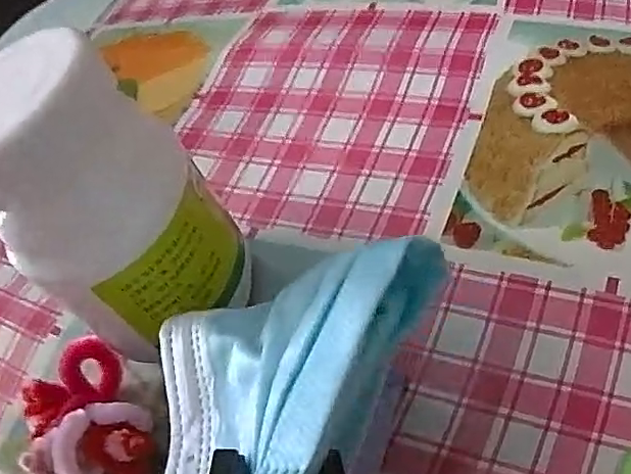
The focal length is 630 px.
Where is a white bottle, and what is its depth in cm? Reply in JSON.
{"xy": [92, 193], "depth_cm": 14.1}
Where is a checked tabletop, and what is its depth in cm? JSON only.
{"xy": [615, 398], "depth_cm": 13.9}
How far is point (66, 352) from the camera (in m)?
0.188
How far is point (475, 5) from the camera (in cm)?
23.3
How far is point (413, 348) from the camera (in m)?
0.169
